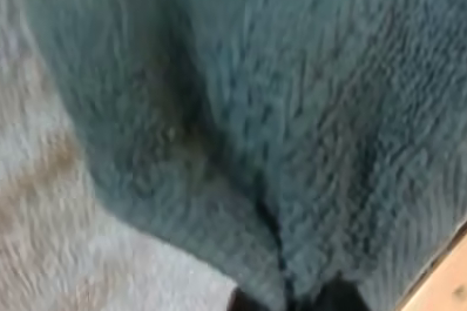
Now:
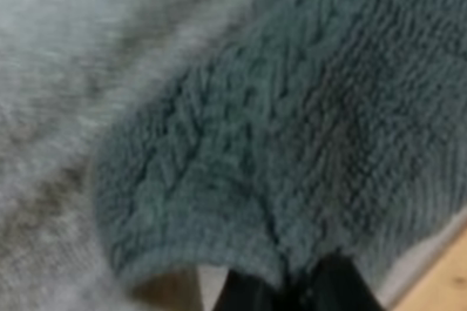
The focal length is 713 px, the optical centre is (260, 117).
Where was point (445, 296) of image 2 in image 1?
[444, 308]
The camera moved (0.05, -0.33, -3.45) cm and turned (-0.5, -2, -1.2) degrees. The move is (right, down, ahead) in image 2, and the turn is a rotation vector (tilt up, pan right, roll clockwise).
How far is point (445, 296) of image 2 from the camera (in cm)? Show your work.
Match in image 1: (444, 308)
Lens distortion: small
Corrected for the turn = (444, 308) rotated by (0.5, 2, 1.2) degrees = (466, 307)
Disparity in x = 466 - 445 = 21 px
Pixels from centre = 466 - 260 = 206 px
Depth = (focal length * move right - pixels from centre * move ahead) / disparity = (713 * 0.05 - 206 * (-3.45)) / 21 = (35.65 - (-710.7)) / 21 = 746.35 / 21 = 35.5 cm
